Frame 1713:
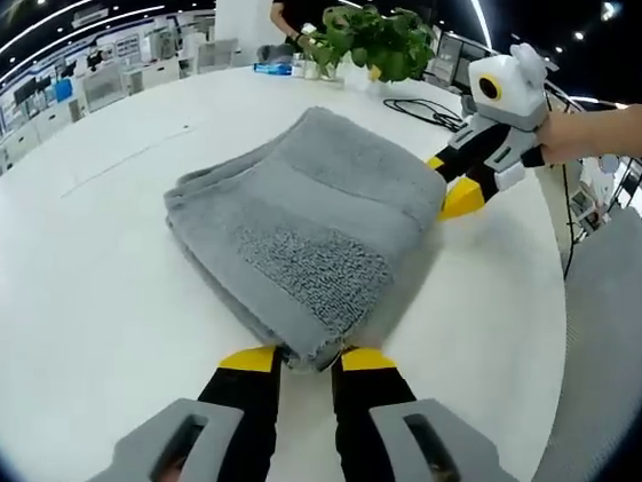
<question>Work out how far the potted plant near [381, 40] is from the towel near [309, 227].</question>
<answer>61.9 centimetres</answer>
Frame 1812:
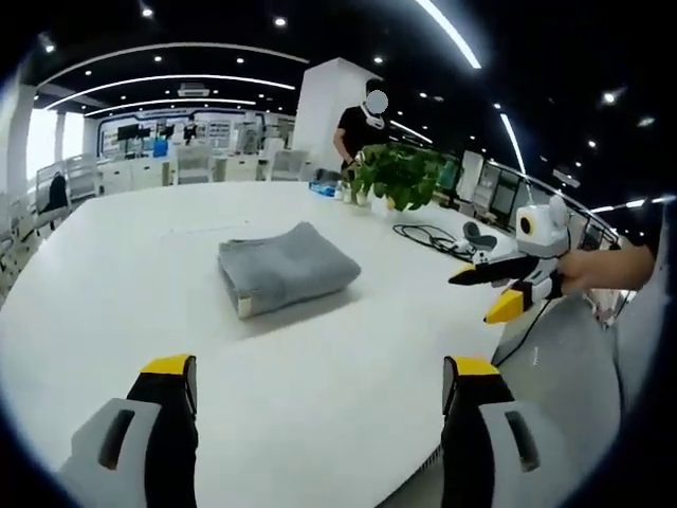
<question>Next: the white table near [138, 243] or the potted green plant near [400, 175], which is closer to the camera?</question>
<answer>The white table</answer>
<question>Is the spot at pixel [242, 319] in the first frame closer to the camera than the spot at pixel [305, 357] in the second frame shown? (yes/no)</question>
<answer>Yes</answer>
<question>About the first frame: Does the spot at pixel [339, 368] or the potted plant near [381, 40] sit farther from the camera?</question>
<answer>The potted plant near [381, 40]</answer>
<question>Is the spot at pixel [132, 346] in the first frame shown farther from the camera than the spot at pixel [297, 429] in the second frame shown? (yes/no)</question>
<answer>No</answer>
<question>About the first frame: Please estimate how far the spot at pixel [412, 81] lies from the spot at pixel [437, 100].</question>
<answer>46.8 centimetres</answer>
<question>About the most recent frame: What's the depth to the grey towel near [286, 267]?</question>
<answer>30.2 centimetres</answer>
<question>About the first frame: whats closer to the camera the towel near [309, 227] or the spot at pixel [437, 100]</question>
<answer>The towel near [309, 227]</answer>
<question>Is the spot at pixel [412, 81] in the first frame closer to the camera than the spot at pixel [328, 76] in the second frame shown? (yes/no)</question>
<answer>Yes</answer>
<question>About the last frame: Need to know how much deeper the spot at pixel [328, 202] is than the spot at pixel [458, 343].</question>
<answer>61.1 centimetres</answer>
